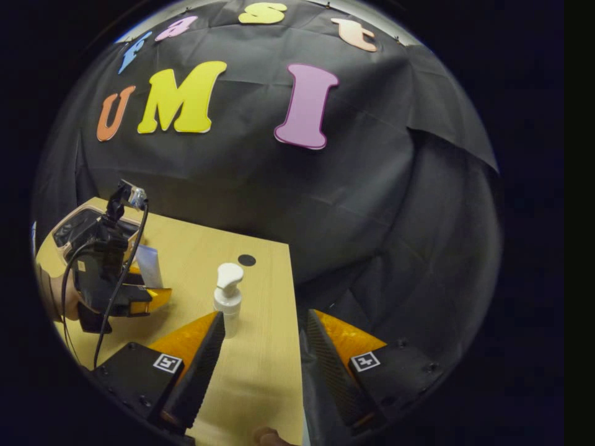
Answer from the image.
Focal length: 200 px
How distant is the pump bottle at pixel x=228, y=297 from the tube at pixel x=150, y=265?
Looks like 14.4 cm.
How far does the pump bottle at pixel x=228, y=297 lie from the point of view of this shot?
24.7 cm from the camera.
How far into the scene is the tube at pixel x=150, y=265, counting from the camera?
It's about 24.0 cm away.
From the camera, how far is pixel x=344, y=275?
Maybe 85.7 cm.
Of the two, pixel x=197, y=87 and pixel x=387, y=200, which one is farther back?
Probably pixel x=387, y=200.
